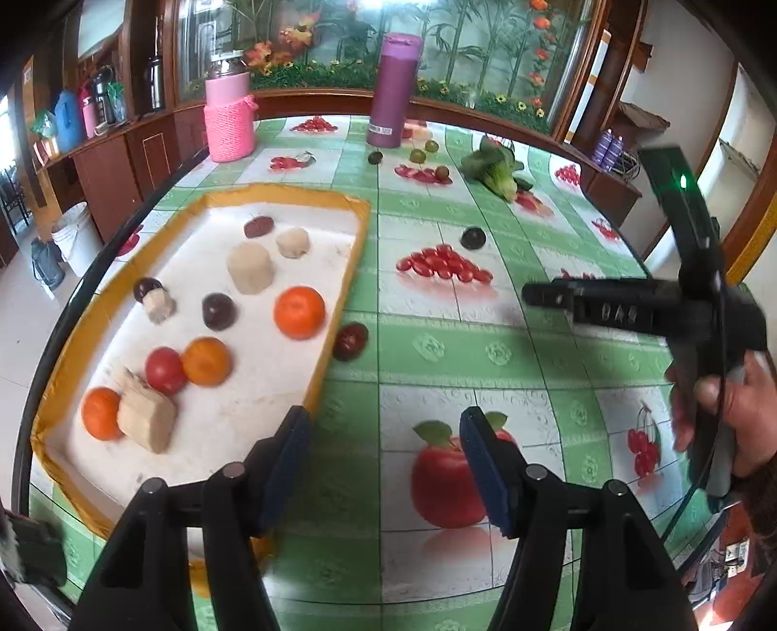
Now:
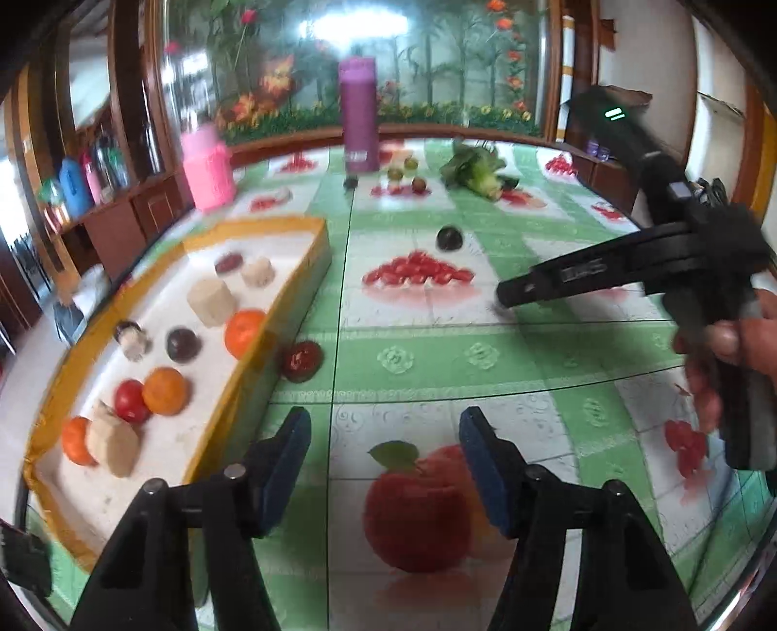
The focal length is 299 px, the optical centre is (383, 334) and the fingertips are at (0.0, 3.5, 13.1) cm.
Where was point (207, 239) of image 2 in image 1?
[236, 197]
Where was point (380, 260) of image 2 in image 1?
[410, 248]
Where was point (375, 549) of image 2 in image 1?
[418, 510]
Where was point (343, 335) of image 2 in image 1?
[383, 320]
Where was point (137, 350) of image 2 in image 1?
[162, 312]
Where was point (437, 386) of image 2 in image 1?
[464, 376]
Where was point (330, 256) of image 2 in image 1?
[365, 237]
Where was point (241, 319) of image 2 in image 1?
[294, 297]
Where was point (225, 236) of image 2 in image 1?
[257, 198]
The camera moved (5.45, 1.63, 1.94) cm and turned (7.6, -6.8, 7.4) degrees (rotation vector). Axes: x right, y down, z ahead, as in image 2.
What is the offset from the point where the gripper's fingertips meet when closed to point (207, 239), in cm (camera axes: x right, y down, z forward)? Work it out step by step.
Same point in image 1: (236, 197)
Lens distortion: too large to triangulate
Estimated depth: about 25.6 cm
Right of the camera: about -18.0 cm
Down from the camera: about -9.8 cm
From the fingertips = (right, down, depth) - fingertips = (-18.0, -9.8, 25.6) - (0.0, 3.5, 13.1) = (-18.0, -13.3, 12.5) cm
Is that point where the fingertips would close? no
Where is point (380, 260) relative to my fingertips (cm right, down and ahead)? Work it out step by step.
Same point in image 1: (410, 248)
Lens distortion: small
Corrected for the turn = (410, 248) rotated by (-7.6, 6.8, -7.4) degrees = (436, 284)
Shift in x = 436 - 380 = 56 px
Pixels from centre = 436 - 383 = 53 px
Depth = (focal length * move right - pixels from centre * move ahead) / shift = (299 * 5.45 - 53 * 1.94) / 56 = (1629.55 - 102.82) / 56 = 1526.73 / 56 = 27.3 cm
Right of the camera: about -0.4 cm
Down from the camera: about -6.9 cm
From the fingertips = (right, down, depth) - fingertips = (-0.4, -6.9, 27.3) - (0.0, 3.5, 13.1) = (-0.4, -10.4, 14.2) cm
Is that point where the fingertips would close? no
